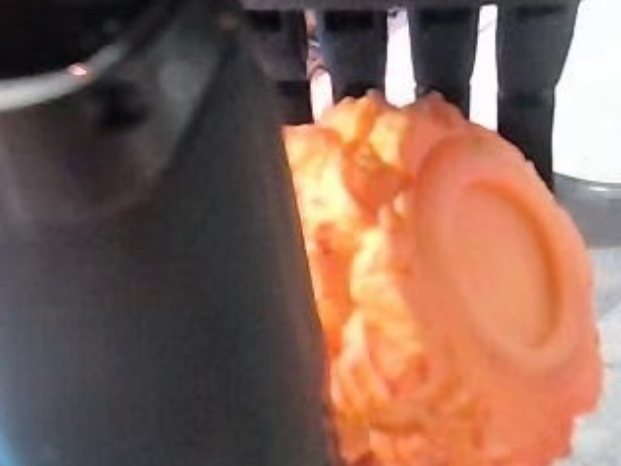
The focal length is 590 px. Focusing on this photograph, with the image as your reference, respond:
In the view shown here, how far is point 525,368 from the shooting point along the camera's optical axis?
0.100 m

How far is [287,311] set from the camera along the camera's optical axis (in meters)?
0.062

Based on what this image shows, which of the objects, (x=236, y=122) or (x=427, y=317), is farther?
(x=427, y=317)

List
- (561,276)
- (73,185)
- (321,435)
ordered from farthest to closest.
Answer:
(561,276), (321,435), (73,185)

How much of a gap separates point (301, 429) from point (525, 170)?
0.216 ft

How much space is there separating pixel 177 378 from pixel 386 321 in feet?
0.146

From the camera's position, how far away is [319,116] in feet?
0.371

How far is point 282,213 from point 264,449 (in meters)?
0.024

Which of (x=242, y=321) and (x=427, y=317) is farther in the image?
(x=427, y=317)

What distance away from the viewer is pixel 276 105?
6.1cm

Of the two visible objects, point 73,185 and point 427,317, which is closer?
point 73,185

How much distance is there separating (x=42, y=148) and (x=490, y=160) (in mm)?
78

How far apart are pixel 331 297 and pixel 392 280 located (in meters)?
0.010

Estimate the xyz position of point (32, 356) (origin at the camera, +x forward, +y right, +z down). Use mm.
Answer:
(51, -22, 10)

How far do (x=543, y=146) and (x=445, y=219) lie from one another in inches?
1.73

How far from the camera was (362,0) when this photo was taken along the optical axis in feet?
0.244

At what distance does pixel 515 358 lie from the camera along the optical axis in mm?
100

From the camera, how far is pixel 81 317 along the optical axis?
5.0 centimetres

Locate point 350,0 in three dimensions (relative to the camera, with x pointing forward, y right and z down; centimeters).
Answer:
(7.4, 0.5, -3.0)

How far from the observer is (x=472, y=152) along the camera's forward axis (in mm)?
101

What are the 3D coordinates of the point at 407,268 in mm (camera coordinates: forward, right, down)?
(93, 15, 6)

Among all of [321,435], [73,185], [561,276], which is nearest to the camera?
[73,185]

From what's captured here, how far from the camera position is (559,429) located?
104mm
